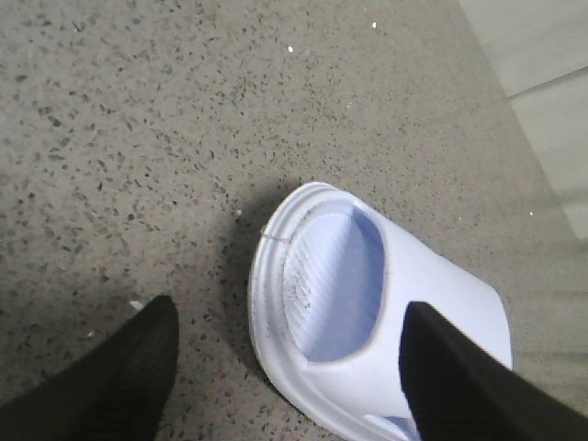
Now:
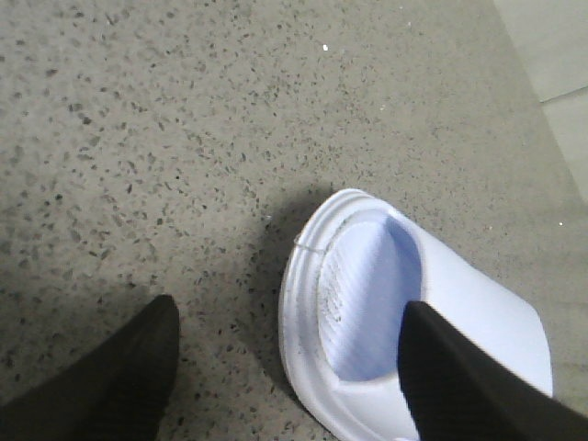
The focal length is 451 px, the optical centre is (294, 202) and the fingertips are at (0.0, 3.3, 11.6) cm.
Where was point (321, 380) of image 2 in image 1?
[289, 361]
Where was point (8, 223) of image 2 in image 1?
out of view
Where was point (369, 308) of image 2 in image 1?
[339, 295]
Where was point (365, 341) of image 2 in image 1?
[334, 326]
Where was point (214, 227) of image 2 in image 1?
[185, 222]
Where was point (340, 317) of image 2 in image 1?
[309, 304]
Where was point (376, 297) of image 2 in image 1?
[345, 285]
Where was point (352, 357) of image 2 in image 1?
[321, 341]
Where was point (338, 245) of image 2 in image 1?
[305, 235]
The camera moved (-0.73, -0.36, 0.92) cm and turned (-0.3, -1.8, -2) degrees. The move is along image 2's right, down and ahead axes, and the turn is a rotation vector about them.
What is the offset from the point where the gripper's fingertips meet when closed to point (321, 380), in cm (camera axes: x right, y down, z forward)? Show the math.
In image 1: (289, 361)
Lens distortion: small
Without the rotation = (289, 361) rotated by (0.3, 1.8, 2) degrees = (298, 358)
Disparity in x = 298 − 321 = -23 px
Pixels from centre = 298 − 294 = 4 px
Depth = (focal length × move right − pixels from centre × move ahead) ÷ disparity = (451 × (-0.73) − 4 × 0.92) ÷ (-23) = (-329.23 − 3.68) ÷ (-23) = -332.91 ÷ (-23) = 14.5 cm
Right of the camera = (x − centre x) × depth ÷ focal length = (321 − 294) × 14.5 ÷ 451 = 0.9 cm
Down from the camera = (y − centre y) × depth ÷ focal length = (380 − 202) × 14.5 ÷ 451 = 5.7 cm
Offset = (right, down, depth) − fingertips = (0.9, 5.7, 14.5) − (0.0, 3.3, 11.6) = (0.9, 2.4, 2.9) cm
If I closed now, would that point be between the fingertips? no
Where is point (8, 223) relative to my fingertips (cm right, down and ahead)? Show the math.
In image 1: out of view, so can't triangulate
Depth by eye ≈ 11.4 cm
Right of the camera = (x − centre x) × depth ÷ focal length = (8 − 294) × 11.4 ÷ 451 = -7.2 cm
Down from the camera = (y − centre y) × depth ÷ focal length = (223 − 202) × 11.4 ÷ 451 = 0.5 cm
Offset = (right, down, depth) − fingertips = (-7.2, 0.5, 11.4) − (0.0, 3.3, 11.6) = (-7.2, -2.8, -0.2) cm
If I closed now, would that point be between the fingertips? no
